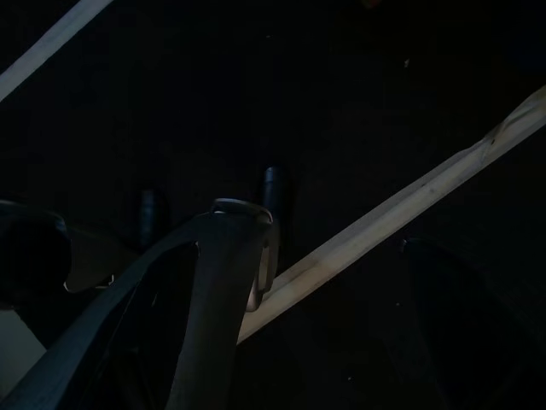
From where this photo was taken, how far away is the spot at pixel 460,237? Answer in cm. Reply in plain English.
Along the camera's viewing axis, the spot at pixel 460,237 is 59 cm out.
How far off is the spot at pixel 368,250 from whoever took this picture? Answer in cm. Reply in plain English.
The spot at pixel 368,250 has a depth from the camera of 61 cm.
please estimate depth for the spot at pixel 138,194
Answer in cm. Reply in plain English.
The spot at pixel 138,194 lies at roughly 67 cm from the camera.
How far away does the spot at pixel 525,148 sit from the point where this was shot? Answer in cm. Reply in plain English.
The camera is separated from the spot at pixel 525,148 by 57 cm.
